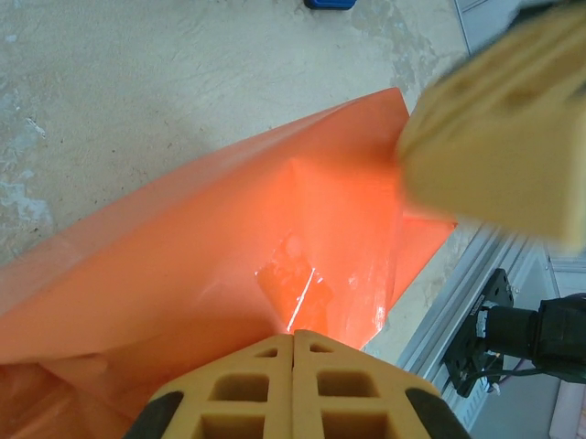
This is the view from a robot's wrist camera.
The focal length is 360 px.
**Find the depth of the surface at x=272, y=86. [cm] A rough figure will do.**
29 centimeters

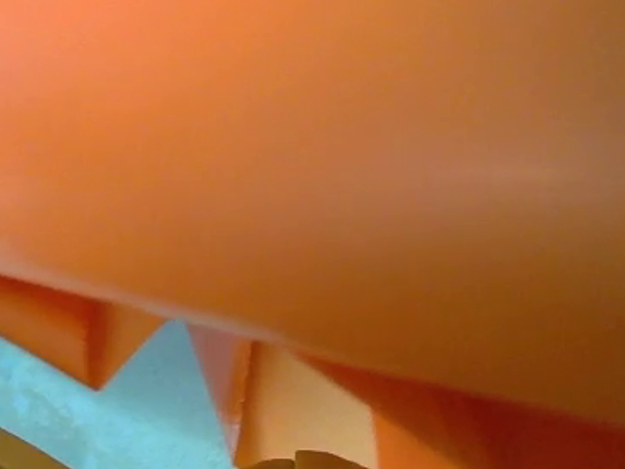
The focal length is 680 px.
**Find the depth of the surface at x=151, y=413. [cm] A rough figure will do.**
17 centimeters

